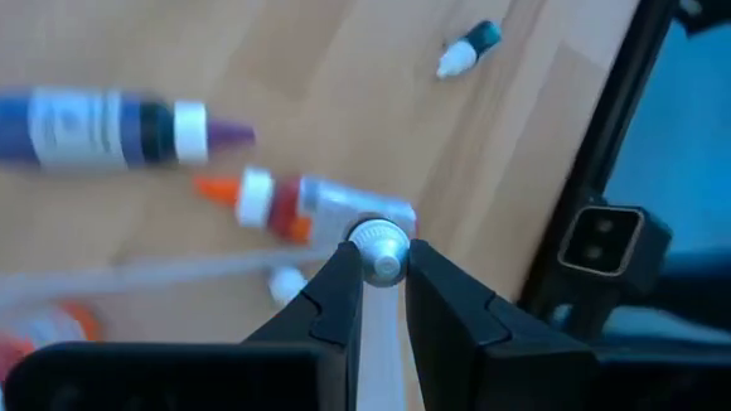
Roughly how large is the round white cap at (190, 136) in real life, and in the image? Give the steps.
True size ≈ 3.1 cm
Endpoints: (190, 101), (190, 163)
Apparent size = 163 - 101 = 62 px
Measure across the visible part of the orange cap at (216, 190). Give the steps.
True size ≈ 2.2 cm
Endpoints: (196, 189), (239, 192)
Apparent size = √((239 - 196)² + (192 - 189)²) = 43 px
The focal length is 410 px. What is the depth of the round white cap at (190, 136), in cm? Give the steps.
Depth = focal length · true size / apparent size = 410 · 3.1 / 62 = 20.5 cm
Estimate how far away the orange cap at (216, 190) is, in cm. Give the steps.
Depth = focal length · true size / apparent size = 410 · 2.2 / 43 = 21.0 cm
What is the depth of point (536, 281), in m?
0.273
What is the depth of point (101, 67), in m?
0.218
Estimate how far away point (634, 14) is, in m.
0.307
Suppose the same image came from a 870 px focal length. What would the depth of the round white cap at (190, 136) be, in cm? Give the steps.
Depth = focal length · true size / apparent size = 870 · 3.1 / 62 = 43.5 cm
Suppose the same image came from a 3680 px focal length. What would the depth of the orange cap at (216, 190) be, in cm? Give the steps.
Depth = focal length · true size / apparent size = 3680 · 2.2 / 43 = 188.3 cm
